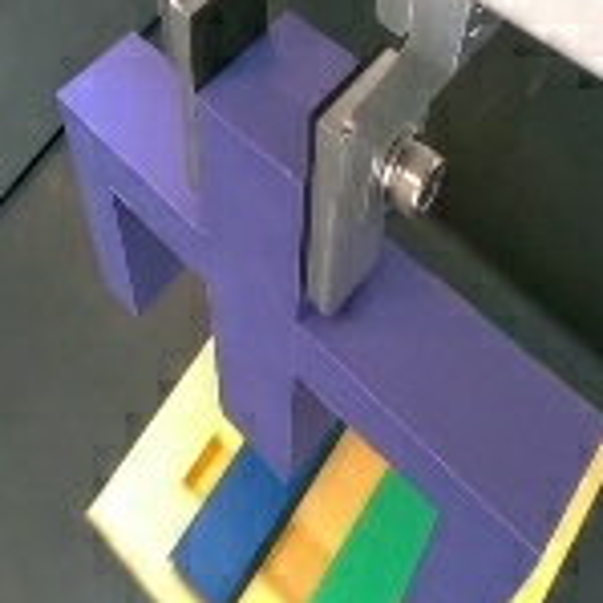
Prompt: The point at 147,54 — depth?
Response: 18.3 cm

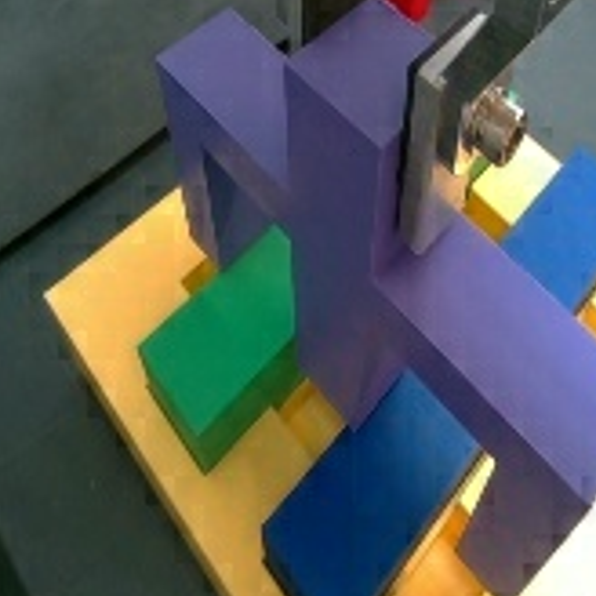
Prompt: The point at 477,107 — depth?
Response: 10.7 cm

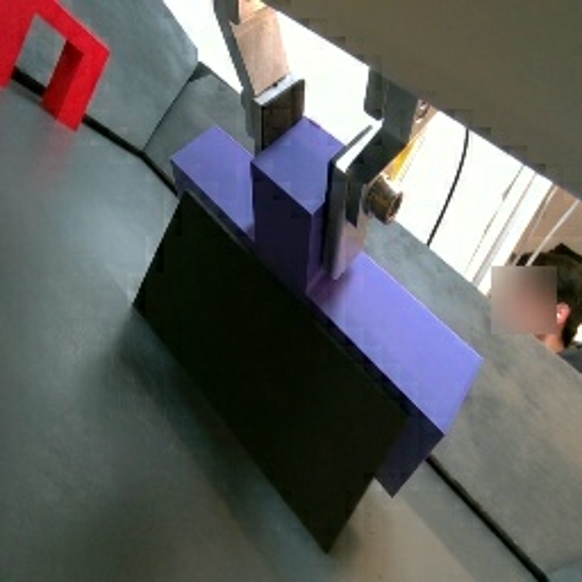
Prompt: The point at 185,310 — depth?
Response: 16.1 cm

